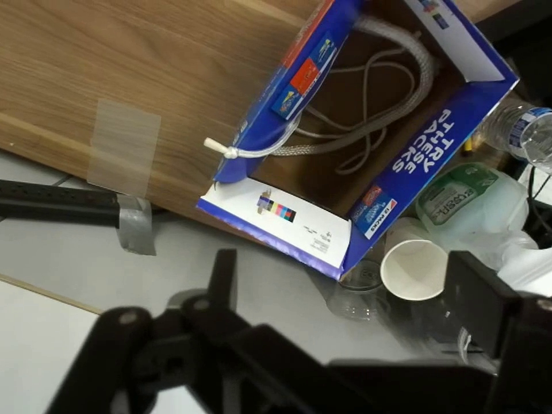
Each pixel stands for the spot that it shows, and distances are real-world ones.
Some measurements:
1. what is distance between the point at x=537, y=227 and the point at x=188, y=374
0.610 metres
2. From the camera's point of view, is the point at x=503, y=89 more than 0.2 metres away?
Yes
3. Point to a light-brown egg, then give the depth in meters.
No light-brown egg in view
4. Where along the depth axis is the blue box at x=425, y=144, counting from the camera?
0.423 metres
